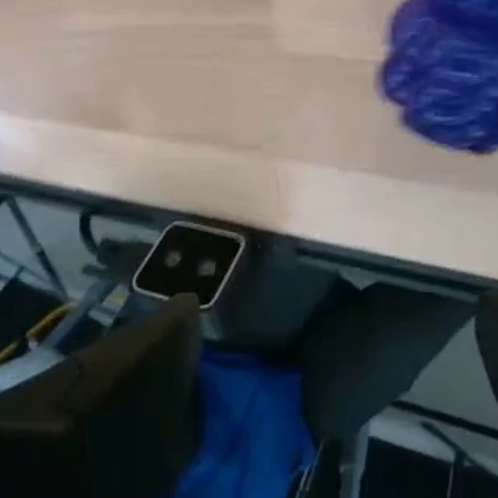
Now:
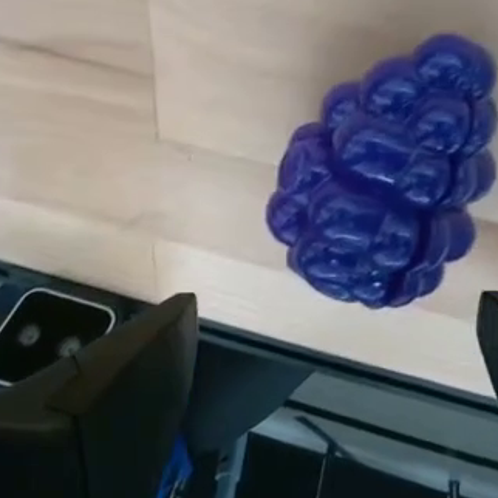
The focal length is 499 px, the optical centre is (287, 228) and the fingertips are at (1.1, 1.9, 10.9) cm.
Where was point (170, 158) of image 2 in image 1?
[289, 75]
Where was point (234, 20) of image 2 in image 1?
out of view
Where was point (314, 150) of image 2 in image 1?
[420, 5]
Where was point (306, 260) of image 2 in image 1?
[421, 107]
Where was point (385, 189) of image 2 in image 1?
[492, 23]
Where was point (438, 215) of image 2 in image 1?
out of view
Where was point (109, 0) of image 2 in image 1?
out of view
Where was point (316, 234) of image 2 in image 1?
[429, 79]
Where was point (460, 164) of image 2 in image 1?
out of view
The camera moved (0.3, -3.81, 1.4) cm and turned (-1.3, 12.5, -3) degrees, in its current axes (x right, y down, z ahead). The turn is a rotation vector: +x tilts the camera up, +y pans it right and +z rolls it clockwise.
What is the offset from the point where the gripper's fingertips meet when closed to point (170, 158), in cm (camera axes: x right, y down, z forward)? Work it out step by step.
Same point in image 1: (289, 75)
Lens distortion: small
Without the rotation = (289, 75) rotated by (1.3, -12.5, 3) degrees = (187, 56)
Disparity in y = 56 - 158 = -102 px
Pixels from centre = 56 - 228 = -172 px
Depth = (focal length · move down - pixels from centre · move ahead) / disparity = (499 · (-3.81) - (-172) · 1.4) / (-102) = (-1901.19 - (-240.8)) / (-102) = -1660.39 / (-102) = 16.3 cm
Right of the camera = (x - centre x) · depth / focal length = (170 - 287) · 16.3 / 499 = -3.8 cm
Down from the camera = (y - centre y) · depth / focal length = (158 - 228) · 16.3 / 499 = -2.3 cm
Offset = (right, down, depth) - fingertips = (-3.8, -2.3, 16.3) - (1.1, 1.9, 10.9) = (-4.9, -4.2, 5.4) cm
Would the fingertips close on that exact spot? no
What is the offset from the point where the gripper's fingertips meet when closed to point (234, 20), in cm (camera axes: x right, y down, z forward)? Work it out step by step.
Same point in image 1: out of view, so can't triangulate
Depth ≈ 12.2 cm
Right of the camera = (x - centre x) · depth / focal length = (234 - 287) · 12.2 / 499 = -1.3 cm
Down from the camera = (y - centre y) · depth / focal length = (20 - 228) · 12.2 / 499 = -5.1 cm
Offset = (right, down, depth) - fingertips = (-1.3, -5.1, 12.2) - (1.1, 1.9, 10.9) = (-2.4, -7.0, 1.3) cm
Would the fingertips close on that exact spot? no
